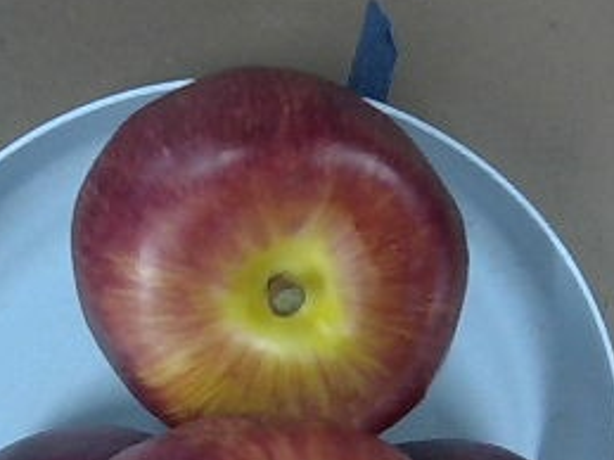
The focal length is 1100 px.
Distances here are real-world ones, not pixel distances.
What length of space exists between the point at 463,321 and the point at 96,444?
0.093 metres

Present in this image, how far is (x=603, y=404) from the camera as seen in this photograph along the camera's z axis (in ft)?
0.840

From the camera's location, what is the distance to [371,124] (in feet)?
0.664

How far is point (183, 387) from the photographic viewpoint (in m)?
0.197

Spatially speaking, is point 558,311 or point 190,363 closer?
point 190,363

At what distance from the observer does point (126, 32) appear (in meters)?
0.255

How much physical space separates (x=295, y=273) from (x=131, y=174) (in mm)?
35

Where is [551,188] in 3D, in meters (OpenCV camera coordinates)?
(0.059, -0.010, 0.267)

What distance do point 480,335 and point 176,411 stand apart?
0.310ft

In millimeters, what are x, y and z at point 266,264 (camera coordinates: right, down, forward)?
(-7, 6, 195)

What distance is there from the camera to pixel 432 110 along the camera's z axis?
26.2cm

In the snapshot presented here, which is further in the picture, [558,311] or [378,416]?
[558,311]

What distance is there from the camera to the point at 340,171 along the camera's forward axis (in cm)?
19.4

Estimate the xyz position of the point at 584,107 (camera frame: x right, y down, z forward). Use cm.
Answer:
(6.6, -2.9, 26.5)

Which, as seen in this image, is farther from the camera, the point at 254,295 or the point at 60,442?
the point at 60,442

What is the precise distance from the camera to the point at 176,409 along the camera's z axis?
200 mm

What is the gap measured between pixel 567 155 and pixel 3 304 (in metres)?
0.140

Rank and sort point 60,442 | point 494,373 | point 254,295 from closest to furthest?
1. point 254,295
2. point 60,442
3. point 494,373

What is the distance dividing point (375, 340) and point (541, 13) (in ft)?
0.340

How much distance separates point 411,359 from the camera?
201mm

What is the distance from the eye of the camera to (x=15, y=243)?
25.4 cm

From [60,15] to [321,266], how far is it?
0.100 meters

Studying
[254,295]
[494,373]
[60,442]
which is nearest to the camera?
[254,295]
